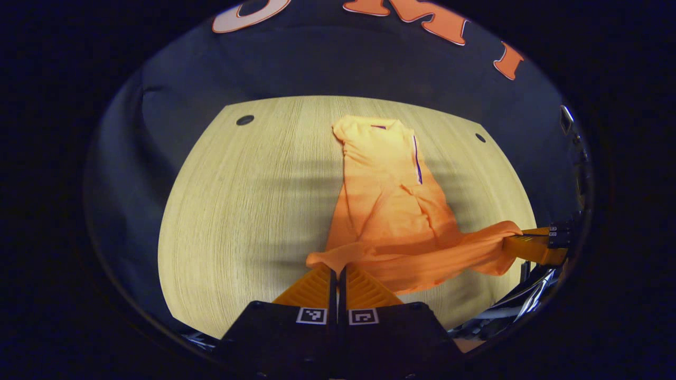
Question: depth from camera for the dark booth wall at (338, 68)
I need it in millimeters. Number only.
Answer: 370

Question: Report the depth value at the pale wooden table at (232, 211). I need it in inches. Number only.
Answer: 10.2

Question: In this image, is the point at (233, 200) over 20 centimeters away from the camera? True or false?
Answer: True

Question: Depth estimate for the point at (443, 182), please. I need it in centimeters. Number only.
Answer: 31.7

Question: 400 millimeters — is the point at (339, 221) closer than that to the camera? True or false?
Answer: True

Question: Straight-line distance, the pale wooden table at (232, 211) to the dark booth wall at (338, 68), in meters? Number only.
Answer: 0.509

